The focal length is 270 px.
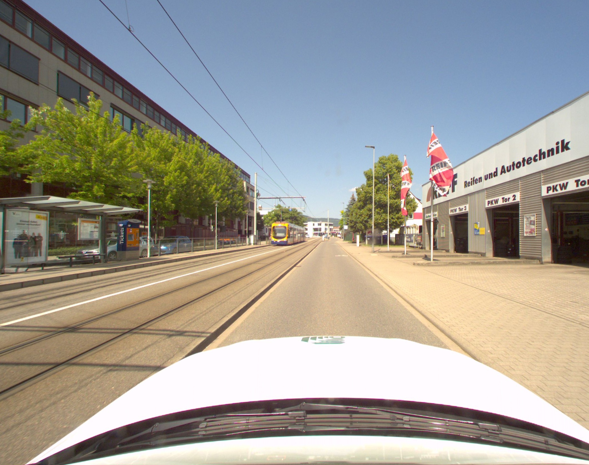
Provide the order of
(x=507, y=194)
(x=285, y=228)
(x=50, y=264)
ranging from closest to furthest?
(x=50, y=264) → (x=507, y=194) → (x=285, y=228)

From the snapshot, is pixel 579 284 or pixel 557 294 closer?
pixel 557 294

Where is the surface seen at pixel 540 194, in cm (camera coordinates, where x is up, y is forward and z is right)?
(174, 1153, 1154)

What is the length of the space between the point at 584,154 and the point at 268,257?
51.5ft

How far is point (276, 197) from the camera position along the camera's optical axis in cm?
3781

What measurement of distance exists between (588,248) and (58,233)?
30415 millimetres

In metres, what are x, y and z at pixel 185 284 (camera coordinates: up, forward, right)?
(-1.45, 7.92, -3.03)

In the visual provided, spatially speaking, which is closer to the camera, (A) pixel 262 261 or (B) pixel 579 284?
(B) pixel 579 284

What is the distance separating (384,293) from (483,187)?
46.5ft

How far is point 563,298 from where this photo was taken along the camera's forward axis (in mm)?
5295

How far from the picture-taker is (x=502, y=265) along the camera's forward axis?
11.0 meters

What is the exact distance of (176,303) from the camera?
5.83 metres

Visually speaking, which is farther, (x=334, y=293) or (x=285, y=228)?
(x=285, y=228)

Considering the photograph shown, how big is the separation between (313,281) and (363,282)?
1.66m

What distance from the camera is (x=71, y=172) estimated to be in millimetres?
16897

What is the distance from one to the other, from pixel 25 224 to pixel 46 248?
3.41ft

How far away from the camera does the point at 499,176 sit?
14530 mm

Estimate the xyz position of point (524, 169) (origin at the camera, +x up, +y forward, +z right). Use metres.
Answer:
(3.15, 12.47, 11.59)

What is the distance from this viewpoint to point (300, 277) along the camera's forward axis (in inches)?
386

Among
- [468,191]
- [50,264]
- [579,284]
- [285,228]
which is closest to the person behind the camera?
[579,284]

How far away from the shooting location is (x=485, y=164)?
15906 mm

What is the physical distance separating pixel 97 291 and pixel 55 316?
237cm

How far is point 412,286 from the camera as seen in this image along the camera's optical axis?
23.8 feet
